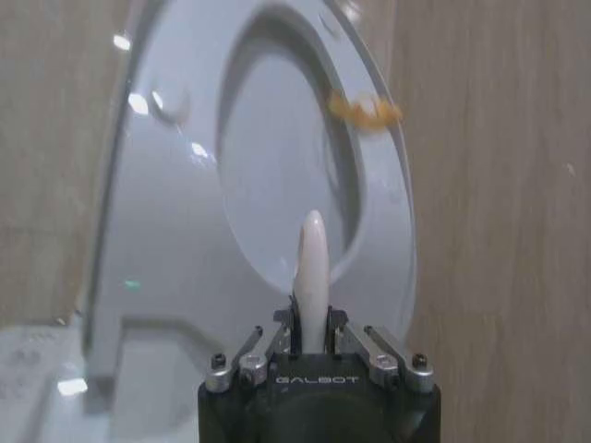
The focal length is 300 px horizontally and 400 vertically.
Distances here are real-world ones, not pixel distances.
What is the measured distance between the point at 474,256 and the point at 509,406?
208 millimetres

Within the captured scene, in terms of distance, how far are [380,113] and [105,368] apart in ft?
1.34

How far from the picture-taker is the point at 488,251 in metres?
0.58

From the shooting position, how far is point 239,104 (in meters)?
0.41

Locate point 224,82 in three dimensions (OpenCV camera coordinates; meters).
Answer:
(-0.092, -0.138, 0.387)

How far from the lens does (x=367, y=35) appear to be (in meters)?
0.88

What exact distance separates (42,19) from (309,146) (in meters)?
0.47

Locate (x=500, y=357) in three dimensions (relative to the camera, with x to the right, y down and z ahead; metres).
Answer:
(0.365, 0.177, 0.528)

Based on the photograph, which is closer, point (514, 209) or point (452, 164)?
point (514, 209)

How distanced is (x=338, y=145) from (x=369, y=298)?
179 mm

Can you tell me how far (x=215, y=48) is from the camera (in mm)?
356

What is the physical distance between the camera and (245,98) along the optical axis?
418 mm

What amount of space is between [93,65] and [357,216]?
50.2 cm

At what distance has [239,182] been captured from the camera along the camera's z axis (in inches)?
14.99

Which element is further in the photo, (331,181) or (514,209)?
(514,209)

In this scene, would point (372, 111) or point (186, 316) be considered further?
point (372, 111)

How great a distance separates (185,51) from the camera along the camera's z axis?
333mm

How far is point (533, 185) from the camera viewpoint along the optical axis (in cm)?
52.6

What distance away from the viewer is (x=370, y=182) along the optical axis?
1.333 feet

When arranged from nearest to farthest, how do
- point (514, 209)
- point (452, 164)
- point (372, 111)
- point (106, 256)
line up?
point (106, 256) < point (372, 111) < point (514, 209) < point (452, 164)

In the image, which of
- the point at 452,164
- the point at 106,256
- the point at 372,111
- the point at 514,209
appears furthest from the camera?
the point at 452,164

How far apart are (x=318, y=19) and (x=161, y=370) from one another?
422 millimetres

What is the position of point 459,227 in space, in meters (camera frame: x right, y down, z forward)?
(0.350, 0.003, 0.639)
